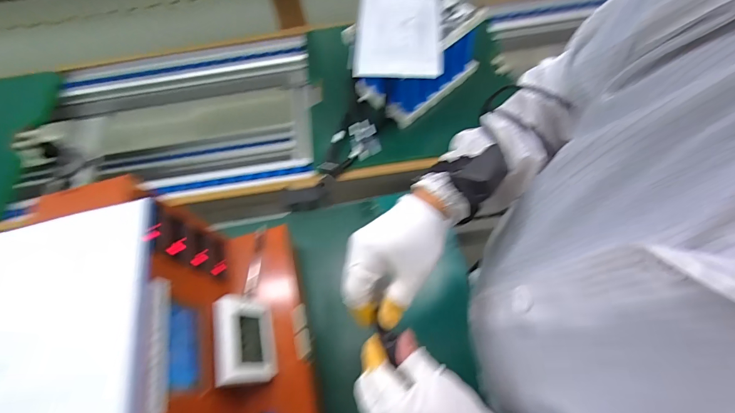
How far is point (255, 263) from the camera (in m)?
0.61
